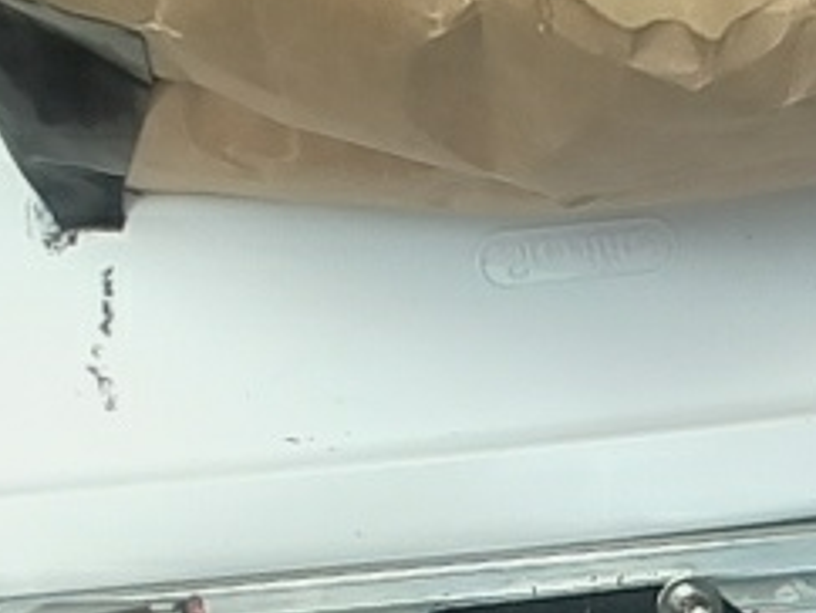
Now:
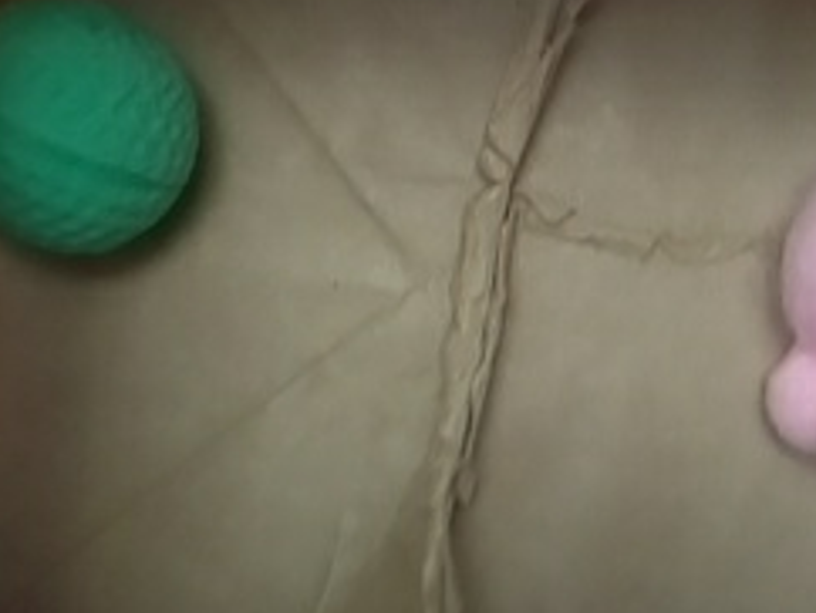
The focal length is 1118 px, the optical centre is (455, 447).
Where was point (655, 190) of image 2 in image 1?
out of view
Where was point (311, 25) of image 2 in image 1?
out of view
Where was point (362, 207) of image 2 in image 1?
out of view
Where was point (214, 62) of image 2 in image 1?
out of view
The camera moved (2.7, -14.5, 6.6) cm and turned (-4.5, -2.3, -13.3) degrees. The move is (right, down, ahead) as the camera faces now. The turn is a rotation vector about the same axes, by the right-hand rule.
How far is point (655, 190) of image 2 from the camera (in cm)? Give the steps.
In image 1: out of view, so can't triangulate
Depth by eye ~ 20.0 cm
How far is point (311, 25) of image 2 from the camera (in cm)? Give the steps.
In image 1: out of view, so can't triangulate
Depth by eye ~ 20.0 cm
